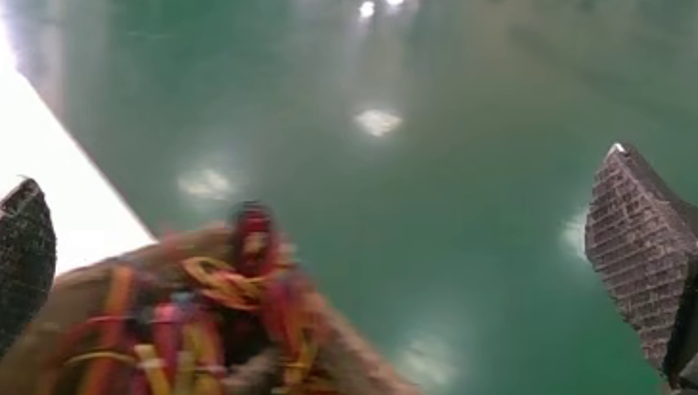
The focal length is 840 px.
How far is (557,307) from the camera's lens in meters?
1.963

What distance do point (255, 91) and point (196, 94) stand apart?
0.615ft

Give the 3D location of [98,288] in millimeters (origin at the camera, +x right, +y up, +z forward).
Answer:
(-151, -54, 495)

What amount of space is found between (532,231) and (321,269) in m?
0.588

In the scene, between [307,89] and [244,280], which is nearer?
[244,280]

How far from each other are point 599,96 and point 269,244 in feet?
8.378

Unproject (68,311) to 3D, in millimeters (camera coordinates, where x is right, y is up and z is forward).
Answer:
(-166, -67, 487)

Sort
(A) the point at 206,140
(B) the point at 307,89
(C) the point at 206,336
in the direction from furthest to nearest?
(B) the point at 307,89
(A) the point at 206,140
(C) the point at 206,336

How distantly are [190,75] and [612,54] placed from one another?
1.623 meters

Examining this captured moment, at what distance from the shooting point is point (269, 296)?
48.5cm

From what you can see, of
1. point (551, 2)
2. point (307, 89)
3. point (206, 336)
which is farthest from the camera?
point (551, 2)

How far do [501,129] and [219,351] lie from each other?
2196 mm

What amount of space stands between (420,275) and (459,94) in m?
0.921

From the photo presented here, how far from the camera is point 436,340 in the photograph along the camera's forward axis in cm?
180.9

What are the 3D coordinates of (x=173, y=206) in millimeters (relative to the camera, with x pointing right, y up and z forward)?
(-427, -20, 2002)

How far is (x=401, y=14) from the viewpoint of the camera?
318.4 centimetres

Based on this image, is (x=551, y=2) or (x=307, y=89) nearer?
(x=307, y=89)

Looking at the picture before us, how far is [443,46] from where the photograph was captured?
9.835ft

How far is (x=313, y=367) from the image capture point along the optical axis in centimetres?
49.7

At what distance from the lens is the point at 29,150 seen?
41.54 inches

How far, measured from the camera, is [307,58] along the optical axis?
276.4 cm

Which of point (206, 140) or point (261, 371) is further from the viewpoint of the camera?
point (206, 140)

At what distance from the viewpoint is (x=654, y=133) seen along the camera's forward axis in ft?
9.090
